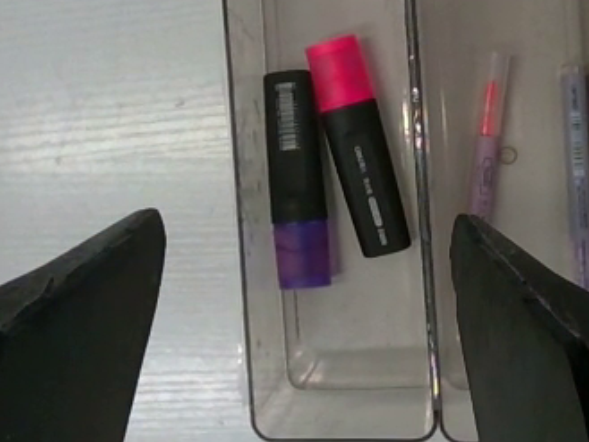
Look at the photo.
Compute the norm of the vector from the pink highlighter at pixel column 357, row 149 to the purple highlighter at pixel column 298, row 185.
0.033 meters.

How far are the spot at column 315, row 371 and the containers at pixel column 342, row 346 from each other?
0.019 meters.

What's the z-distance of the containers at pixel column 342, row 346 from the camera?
0.358 meters.

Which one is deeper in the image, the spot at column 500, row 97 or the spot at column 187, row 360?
The spot at column 187, row 360.

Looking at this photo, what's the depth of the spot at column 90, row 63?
0.368 meters.

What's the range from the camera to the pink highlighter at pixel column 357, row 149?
0.330 meters.

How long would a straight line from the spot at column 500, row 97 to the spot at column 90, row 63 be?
0.211 meters.

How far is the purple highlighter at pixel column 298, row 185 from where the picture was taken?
0.338 meters.

